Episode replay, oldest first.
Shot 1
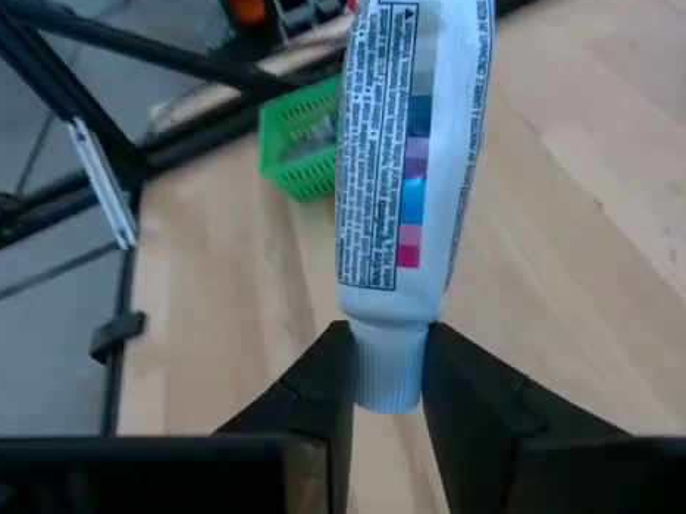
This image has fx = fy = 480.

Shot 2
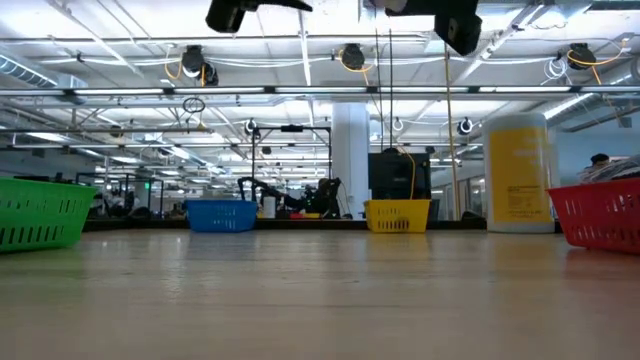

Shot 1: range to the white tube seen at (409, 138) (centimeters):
8.6
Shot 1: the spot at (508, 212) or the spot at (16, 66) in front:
spot at (508, 212)
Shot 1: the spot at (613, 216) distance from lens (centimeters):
35.0
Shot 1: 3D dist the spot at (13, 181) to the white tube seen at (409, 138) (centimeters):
322.1
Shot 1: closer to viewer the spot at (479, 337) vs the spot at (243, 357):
spot at (479, 337)
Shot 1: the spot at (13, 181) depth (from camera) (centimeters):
267.0
